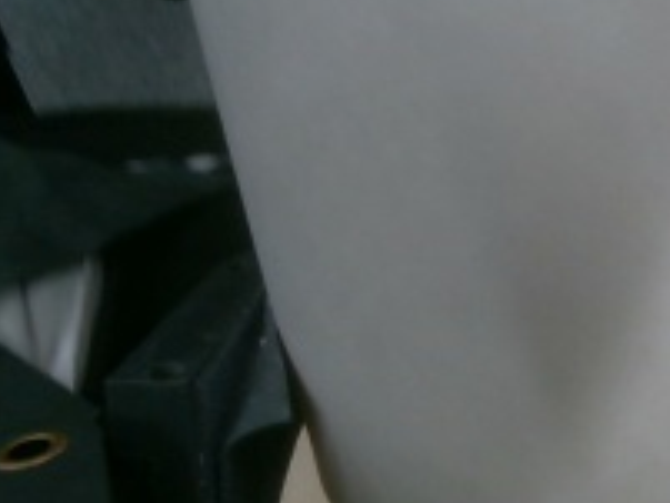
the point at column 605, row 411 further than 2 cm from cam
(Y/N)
Y
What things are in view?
A large smooth pale grey surface, dark fabric-like material with a brass-coloured eyelet, and a bit of something whitish at the left.
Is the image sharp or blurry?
Blurry and dim
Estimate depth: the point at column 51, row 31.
Roughly 107.6 cm
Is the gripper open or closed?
Can't tell; no gripper is clearly visible
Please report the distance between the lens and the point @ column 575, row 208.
Roughly 5.0 cm
